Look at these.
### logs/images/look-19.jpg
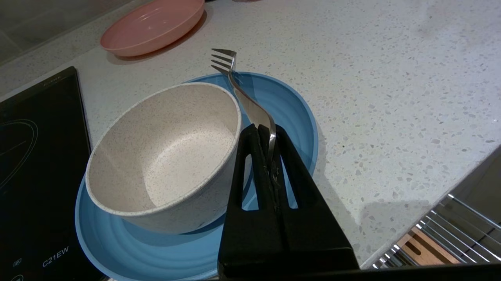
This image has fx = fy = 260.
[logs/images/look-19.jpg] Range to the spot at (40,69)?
49.5 centimetres
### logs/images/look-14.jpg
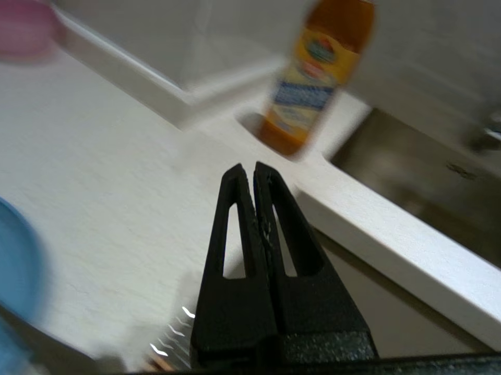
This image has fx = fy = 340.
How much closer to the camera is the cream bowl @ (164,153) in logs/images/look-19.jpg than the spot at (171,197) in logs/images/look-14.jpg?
6.6 centimetres
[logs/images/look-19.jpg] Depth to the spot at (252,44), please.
34.2 centimetres
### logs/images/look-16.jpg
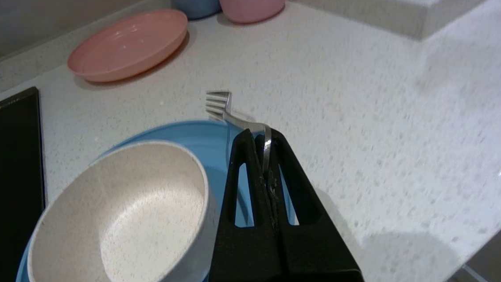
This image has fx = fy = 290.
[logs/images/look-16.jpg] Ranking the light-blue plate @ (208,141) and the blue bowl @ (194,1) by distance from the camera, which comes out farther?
The blue bowl
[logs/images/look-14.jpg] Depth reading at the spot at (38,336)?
19.2 centimetres
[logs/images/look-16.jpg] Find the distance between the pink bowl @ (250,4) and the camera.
43.9 centimetres
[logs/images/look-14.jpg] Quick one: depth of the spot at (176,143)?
35.3 centimetres
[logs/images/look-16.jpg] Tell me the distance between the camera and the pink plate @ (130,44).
50.1 centimetres
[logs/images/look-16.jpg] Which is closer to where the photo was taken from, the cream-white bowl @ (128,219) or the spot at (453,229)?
The spot at (453,229)
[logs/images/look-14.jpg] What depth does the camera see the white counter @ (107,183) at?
29.1 centimetres
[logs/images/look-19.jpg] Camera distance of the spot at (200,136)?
23.2 centimetres
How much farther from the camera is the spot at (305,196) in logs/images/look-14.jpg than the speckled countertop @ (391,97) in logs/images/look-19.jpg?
14.7 centimetres
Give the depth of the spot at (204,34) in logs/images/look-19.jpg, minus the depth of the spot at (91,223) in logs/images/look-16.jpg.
19.9 centimetres
